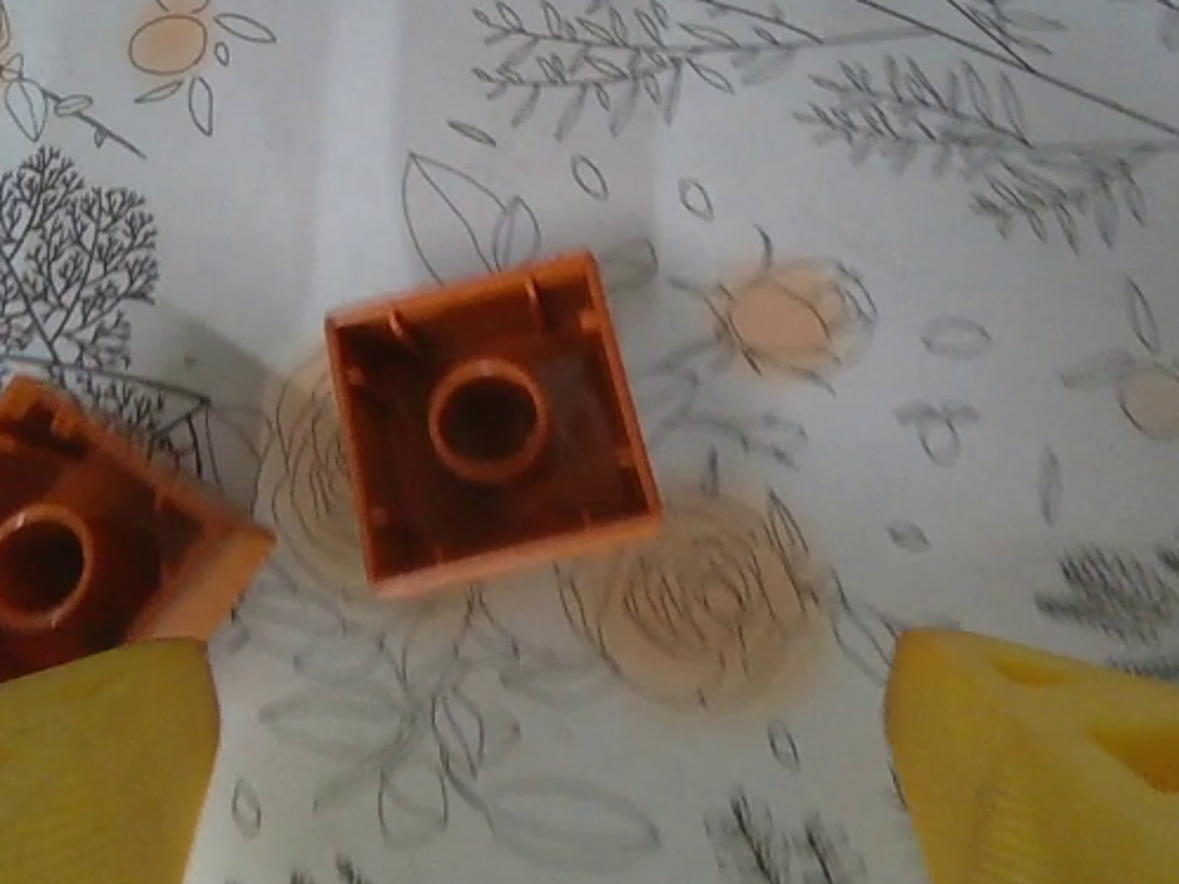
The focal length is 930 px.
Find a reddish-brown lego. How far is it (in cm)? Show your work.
Location: (494, 445)
Edges: (453, 287), (520, 565)
Apparent span = √((520 - 453)² + (565 - 287)²) = 286 px
Physical span ≈ 3.1 cm
Distance from the camera = focal length · physical span / apparent span = 930 · 3.1 / 286 = 10.1 cm
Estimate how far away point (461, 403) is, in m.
0.105
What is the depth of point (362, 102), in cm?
14.0
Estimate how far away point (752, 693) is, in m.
0.112
